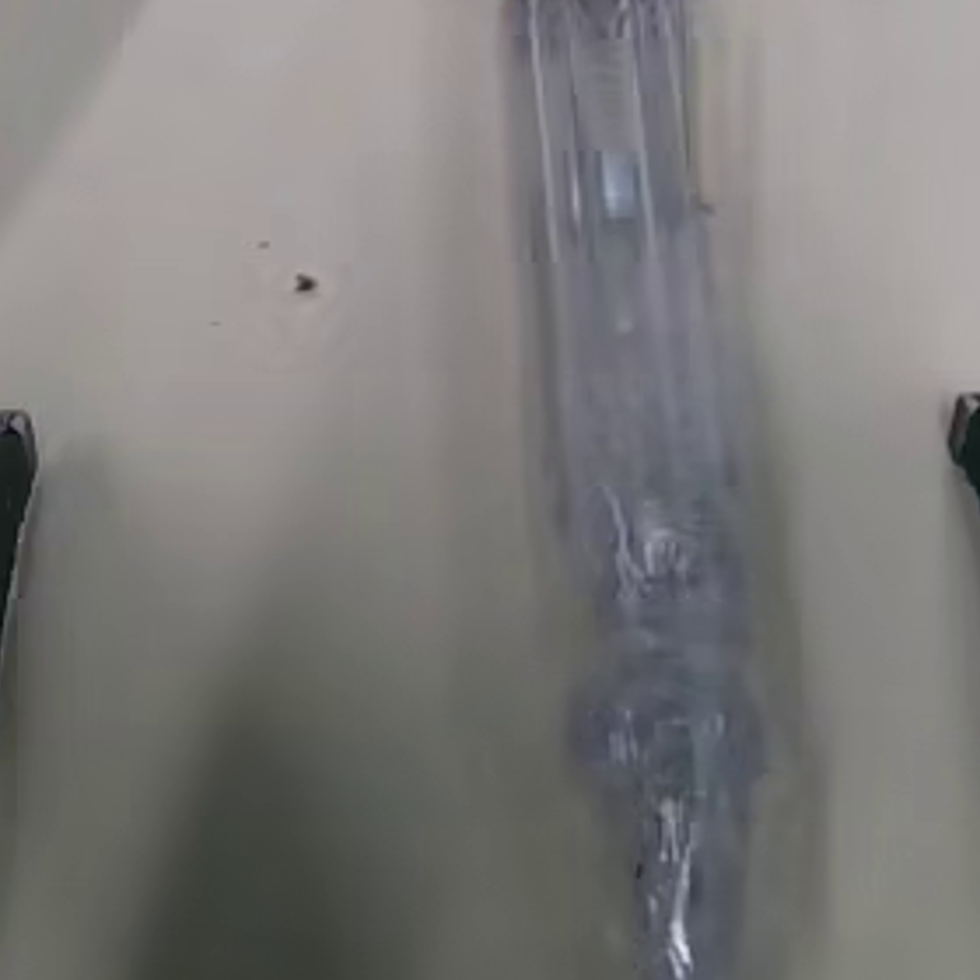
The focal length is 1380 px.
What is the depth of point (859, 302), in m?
0.110
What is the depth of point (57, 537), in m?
0.108
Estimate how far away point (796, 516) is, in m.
0.104
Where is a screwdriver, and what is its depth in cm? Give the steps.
Location: (645, 467)
Endpoints: (558, 532), (739, 513)
Apparent size = sqrt((739 - 558)**2 + (532 - 513)**2) = 182 px
Actual size ~ 1.4 cm
Distance = focal length * actual size / apparent size = 1380 * 1.4 / 182 = 10.6 cm
